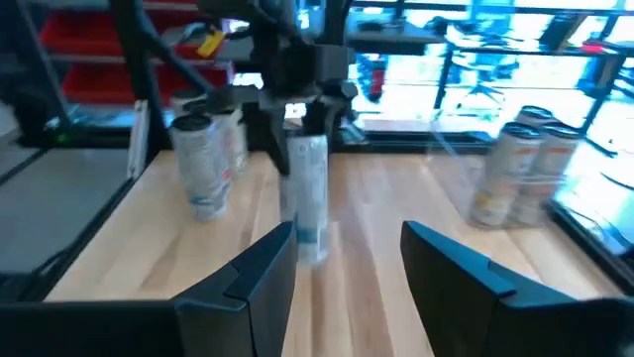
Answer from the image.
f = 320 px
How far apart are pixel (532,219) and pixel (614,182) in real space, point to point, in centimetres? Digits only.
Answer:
226.8
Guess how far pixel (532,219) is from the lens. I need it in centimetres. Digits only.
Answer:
51.9
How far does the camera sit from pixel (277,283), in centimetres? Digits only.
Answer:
7.8
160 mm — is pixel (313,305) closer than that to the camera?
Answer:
no
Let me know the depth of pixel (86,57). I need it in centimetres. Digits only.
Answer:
221.9
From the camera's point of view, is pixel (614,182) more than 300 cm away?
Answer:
no
